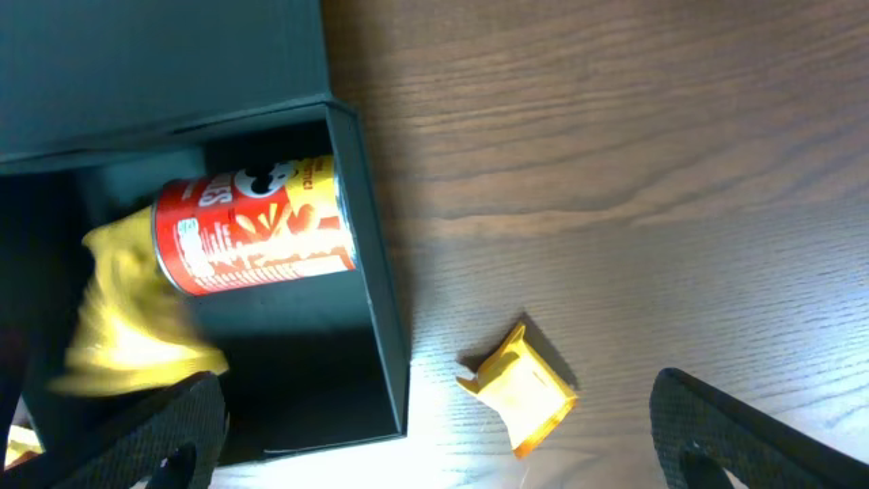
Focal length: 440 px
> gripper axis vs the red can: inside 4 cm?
no
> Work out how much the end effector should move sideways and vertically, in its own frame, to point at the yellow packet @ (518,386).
right 5.7 cm, down 13.9 cm
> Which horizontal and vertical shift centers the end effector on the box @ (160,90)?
left 12.9 cm, up 5.1 cm
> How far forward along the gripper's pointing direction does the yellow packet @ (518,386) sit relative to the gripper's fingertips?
15.7 cm
